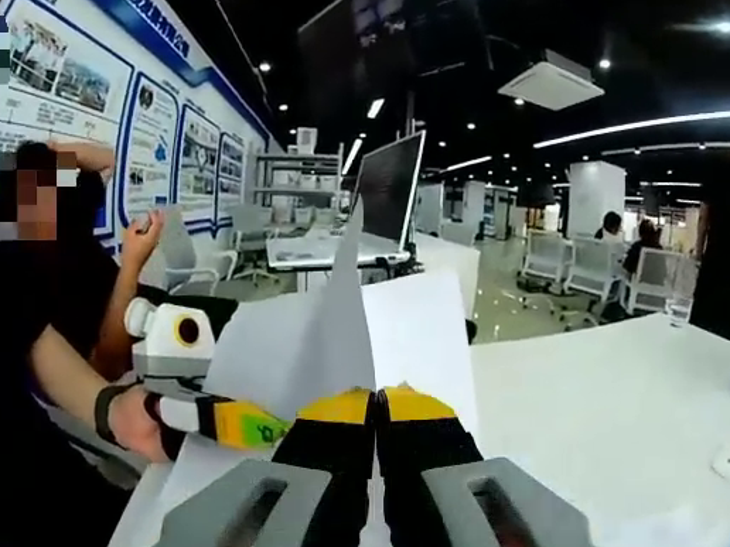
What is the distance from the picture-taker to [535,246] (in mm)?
3186

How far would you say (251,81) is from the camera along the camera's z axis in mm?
3197

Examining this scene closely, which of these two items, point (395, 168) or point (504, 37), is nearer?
point (395, 168)

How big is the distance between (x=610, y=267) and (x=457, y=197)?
302.5 centimetres

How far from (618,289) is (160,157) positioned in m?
3.991

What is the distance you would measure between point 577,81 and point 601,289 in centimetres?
201.9

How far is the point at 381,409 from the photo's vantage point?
0.350ft

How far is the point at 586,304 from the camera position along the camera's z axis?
2795mm

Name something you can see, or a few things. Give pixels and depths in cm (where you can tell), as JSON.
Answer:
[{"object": "seated person", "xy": [21, 307]}, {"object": "monitor", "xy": [389, 187], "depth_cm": 62.4}, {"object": "white table", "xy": [616, 406]}, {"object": "papers", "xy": [410, 314]}]

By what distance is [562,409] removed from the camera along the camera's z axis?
0.954ft

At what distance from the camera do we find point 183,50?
157.7 cm

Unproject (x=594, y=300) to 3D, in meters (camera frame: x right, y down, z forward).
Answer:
(2.342, 0.319, 2.384)

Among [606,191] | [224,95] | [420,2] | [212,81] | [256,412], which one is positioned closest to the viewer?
[256,412]

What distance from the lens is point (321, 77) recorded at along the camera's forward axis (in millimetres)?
708

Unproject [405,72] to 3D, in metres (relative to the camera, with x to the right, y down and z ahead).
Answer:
(0.083, -0.427, 0.528)

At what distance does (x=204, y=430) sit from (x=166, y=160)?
2.427 metres

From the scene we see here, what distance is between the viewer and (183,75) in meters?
1.729

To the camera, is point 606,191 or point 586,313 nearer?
point 586,313
